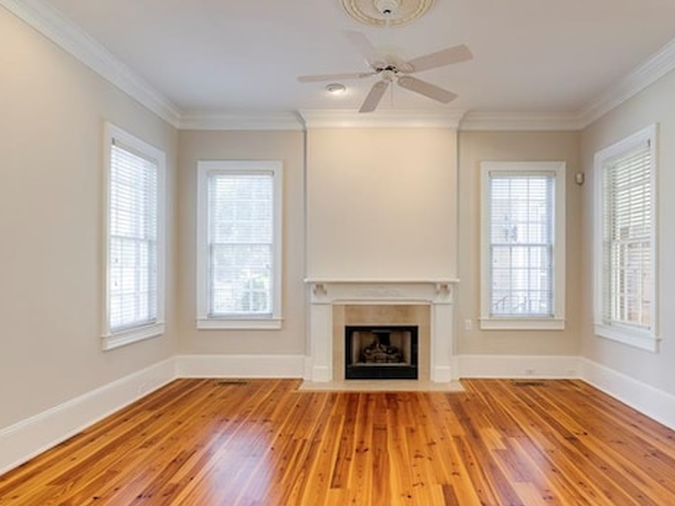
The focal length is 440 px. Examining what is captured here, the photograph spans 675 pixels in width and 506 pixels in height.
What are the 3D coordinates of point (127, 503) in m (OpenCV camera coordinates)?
(-1.11, 1.34, 2.41)

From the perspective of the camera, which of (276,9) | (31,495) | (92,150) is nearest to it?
(31,495)

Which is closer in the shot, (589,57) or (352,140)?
(589,57)

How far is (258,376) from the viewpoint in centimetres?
510

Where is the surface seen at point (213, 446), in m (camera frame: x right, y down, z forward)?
(-0.86, 1.38, 3.15)

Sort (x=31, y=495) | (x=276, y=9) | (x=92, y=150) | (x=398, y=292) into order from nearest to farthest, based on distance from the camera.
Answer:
(x=31, y=495)
(x=276, y=9)
(x=92, y=150)
(x=398, y=292)

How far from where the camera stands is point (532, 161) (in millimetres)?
4957

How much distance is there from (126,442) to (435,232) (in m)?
3.46

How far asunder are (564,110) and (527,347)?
2702 mm

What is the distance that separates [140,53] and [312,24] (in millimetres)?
1554

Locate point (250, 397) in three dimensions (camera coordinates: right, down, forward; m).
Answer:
(-0.84, 1.42, 4.36)

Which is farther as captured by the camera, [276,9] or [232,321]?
[232,321]

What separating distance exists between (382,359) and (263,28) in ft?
11.5

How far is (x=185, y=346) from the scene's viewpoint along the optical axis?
17.1ft

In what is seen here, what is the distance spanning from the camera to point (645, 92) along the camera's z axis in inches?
146

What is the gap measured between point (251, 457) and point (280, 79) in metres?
3.20

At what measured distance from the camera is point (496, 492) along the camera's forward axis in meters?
2.35

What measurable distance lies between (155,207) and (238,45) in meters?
2.01

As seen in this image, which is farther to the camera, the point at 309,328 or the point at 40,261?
the point at 309,328

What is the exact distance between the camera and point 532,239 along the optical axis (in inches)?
196

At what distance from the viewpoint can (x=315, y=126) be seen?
198 inches

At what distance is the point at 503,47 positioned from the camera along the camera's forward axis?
11.2 feet

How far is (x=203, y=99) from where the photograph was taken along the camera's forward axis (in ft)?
15.8
